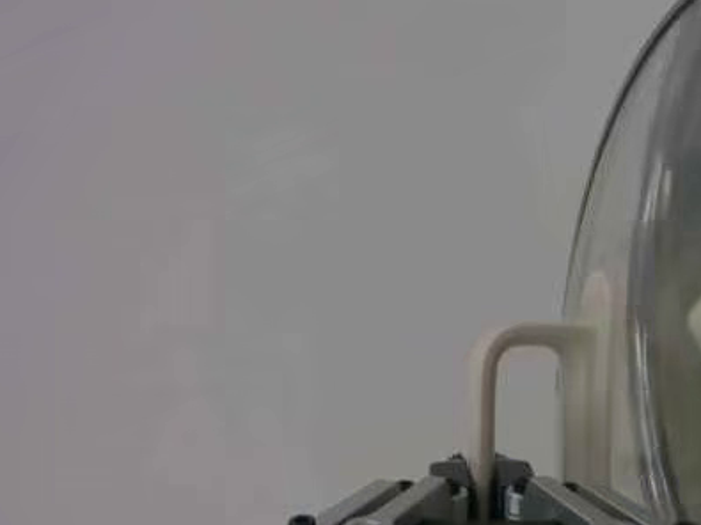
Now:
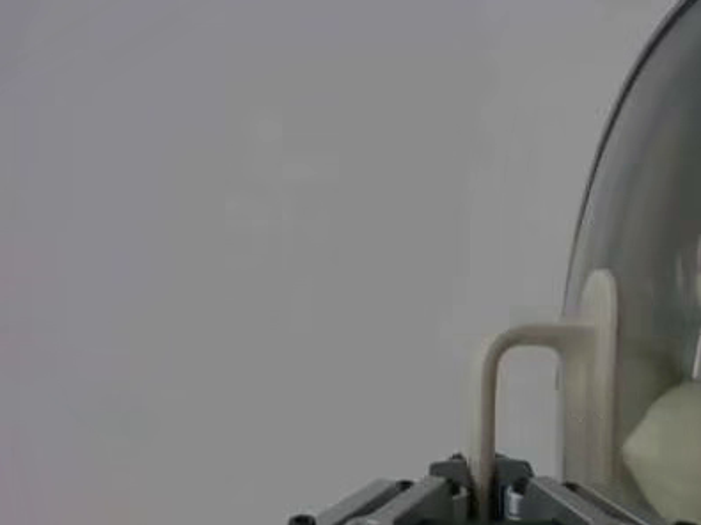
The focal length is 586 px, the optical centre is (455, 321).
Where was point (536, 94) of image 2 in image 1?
[589, 19]
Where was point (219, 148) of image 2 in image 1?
[283, 72]
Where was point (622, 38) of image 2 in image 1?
out of view
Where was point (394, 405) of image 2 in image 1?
[450, 317]
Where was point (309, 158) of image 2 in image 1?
[369, 81]
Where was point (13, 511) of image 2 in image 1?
[91, 413]
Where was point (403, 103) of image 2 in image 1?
[460, 28]
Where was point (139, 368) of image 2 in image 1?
[207, 280]
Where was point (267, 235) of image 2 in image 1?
[328, 154]
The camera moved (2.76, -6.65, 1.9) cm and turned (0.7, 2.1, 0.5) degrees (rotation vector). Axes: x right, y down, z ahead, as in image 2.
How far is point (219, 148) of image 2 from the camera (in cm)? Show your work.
Same point in image 1: (283, 72)
Lens distortion: small
Corrected for the turn = (283, 72) rotated by (-0.7, -2.1, -0.5) degrees = (258, 79)
Disparity in y = 79 - 148 = -69 px
Pixels from centre = 79 - 321 = -242 px
Depth = (focal length · move down - pixels from centre · move ahead) / disparity = (586 · (-6.65) - (-242) · 1.9) / (-69) = (-3896.9 - (-459.8)) / (-69) = -3437.1 / (-69) = 49.8 cm
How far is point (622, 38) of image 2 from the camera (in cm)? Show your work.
Same point in image 1: out of view, so can't triangulate
Depth by eye ≈ 50.5 cm
